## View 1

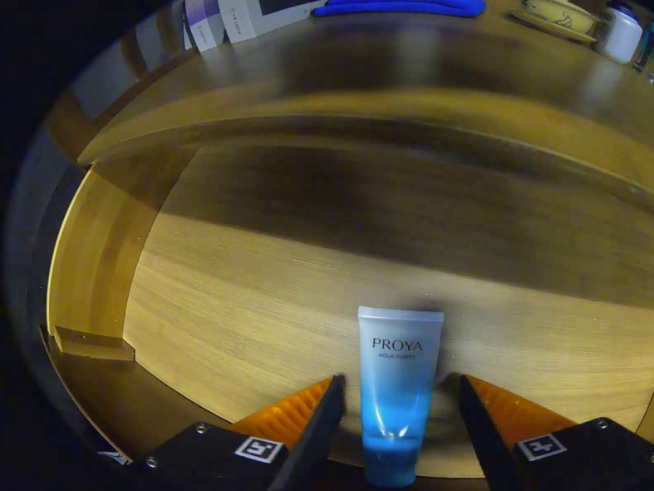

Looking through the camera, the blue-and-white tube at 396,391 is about 0.108 meters away.
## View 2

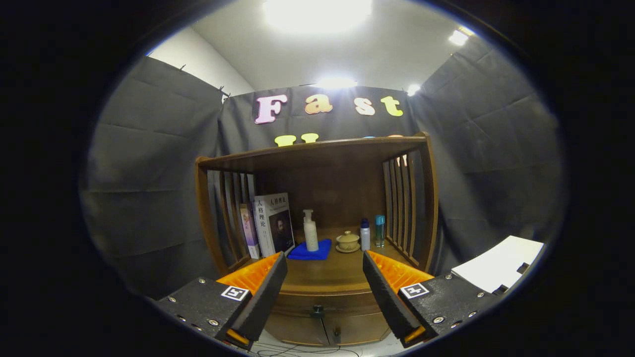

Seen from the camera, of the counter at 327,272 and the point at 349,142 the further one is the counter at 327,272.
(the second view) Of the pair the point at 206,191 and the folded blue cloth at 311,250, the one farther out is the folded blue cloth at 311,250.
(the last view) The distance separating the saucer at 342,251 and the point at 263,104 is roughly 1.300 meters.
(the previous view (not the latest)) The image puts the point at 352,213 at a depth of 0.177 meters.
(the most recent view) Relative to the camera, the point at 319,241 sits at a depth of 0.627 meters.
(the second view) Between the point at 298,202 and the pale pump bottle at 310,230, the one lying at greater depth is the point at 298,202.
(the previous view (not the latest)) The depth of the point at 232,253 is 0.188 meters.
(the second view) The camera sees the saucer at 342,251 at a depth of 0.510 meters.
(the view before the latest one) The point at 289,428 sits 0.089 meters from the camera.
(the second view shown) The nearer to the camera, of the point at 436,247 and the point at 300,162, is the point at 300,162.
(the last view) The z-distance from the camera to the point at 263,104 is 1.117 meters.
